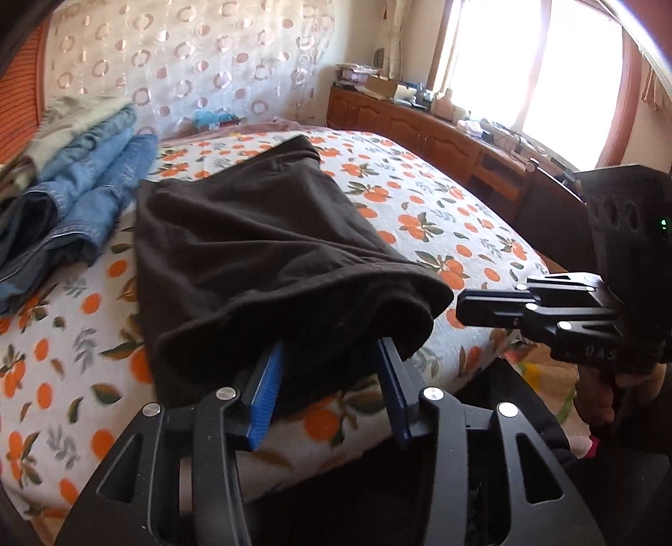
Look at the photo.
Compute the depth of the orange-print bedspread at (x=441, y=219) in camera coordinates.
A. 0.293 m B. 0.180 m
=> A
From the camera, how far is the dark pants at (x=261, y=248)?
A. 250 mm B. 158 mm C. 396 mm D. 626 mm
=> B
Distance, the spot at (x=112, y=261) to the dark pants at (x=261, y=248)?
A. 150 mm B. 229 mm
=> A
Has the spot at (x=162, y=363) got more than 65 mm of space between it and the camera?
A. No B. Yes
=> B
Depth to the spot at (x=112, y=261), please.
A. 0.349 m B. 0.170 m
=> B
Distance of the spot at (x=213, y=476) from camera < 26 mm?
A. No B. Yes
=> A
